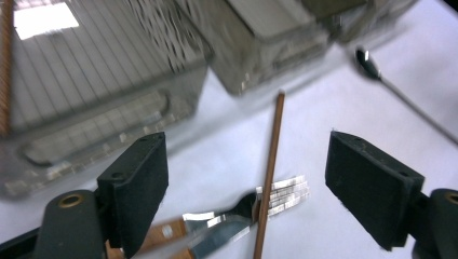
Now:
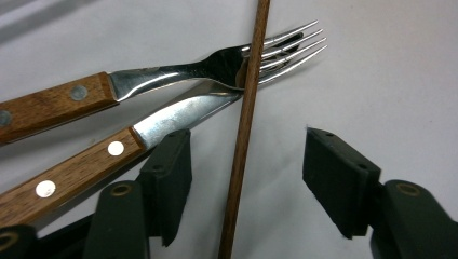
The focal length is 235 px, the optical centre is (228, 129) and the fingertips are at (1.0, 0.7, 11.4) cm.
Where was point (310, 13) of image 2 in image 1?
[301, 164]
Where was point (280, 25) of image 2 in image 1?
[281, 174]
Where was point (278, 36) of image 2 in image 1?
[279, 181]
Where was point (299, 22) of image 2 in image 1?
[293, 170]
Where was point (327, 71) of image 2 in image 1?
[312, 206]
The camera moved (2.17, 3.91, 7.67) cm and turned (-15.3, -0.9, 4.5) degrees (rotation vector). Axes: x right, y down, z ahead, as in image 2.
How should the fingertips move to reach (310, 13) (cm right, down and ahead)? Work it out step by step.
In image 1: (301, 164)
Lens distortion: small
Corrected for the turn = (301, 164) rotated by (15.3, 0.9, -4.5) degrees = (305, 95)
Disparity in y = 95 - 13 = 82 px
Pixels from centre = 95 - 129 = -34 px
Depth = (focal length × move down - pixels from centre × move ahead) / disparity = (235 × 3.91 - (-34) × 7.67) / 82 = (918.85 - (-260.78)) / 82 = 1179.63 / 82 = 14.4 cm
Right of the camera = (x - centre x) × depth / focal length = (310 - 228) × 14.4 / 235 = 5.0 cm
Down from the camera = (y - centre y) × depth / focal length = (13 - 129) × 14.4 / 235 = -7.1 cm
From the fingertips = (right, down, depth) - fingertips = (5.0, -7.1, 14.4) - (1.0, 0.7, 11.4) = (4.0, -7.8, 3.0) cm
Between the fingers? no
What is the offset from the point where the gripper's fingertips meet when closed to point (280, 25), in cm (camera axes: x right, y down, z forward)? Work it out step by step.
In image 1: (281, 174)
Lens distortion: small
Corrected for the turn = (281, 174) rotated by (15.3, 0.9, -4.5) degrees = (285, 106)
Disparity in y = 106 - 25 = 81 px
Pixels from centre = 106 - 129 = -23 px
Depth = (focal length × move down - pixels from centre × move ahead) / disparity = (235 × 3.91 - (-23) × 7.67) / 81 = (918.85 - (-176.41)) / 81 = 1095.26 / 81 = 13.5 cm
Right of the camera = (x - centre x) × depth / focal length = (280 - 228) × 13.5 / 235 = 3.0 cm
Down from the camera = (y - centre y) × depth / focal length = (25 - 129) × 13.5 / 235 = -6.0 cm
From the fingertips = (right, down, depth) - fingertips = (3.0, -6.0, 13.5) - (1.0, 0.7, 11.4) = (2.0, -6.7, 2.1) cm
Between the fingers? no
